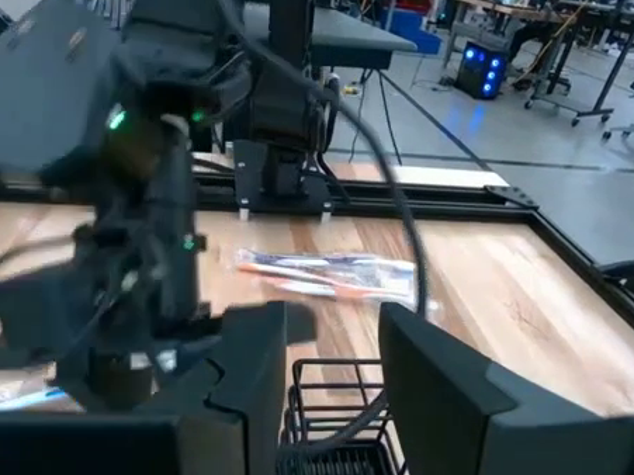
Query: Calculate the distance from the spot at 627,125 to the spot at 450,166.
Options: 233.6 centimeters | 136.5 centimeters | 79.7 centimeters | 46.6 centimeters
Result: 233.6 centimeters
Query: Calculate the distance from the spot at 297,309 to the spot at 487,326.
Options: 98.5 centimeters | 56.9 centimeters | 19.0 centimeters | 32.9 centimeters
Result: 32.9 centimeters
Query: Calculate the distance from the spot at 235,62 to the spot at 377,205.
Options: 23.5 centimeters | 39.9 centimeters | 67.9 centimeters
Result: 39.9 centimeters
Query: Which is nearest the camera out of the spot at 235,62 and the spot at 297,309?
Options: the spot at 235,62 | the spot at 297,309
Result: the spot at 297,309
